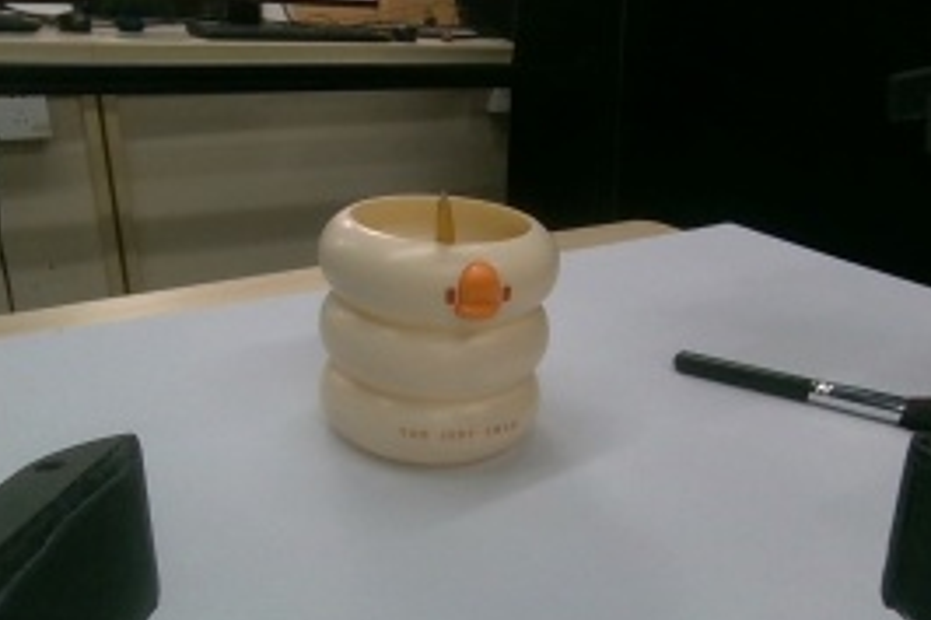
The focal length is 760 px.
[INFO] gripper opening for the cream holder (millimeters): 97
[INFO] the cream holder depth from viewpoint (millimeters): 298
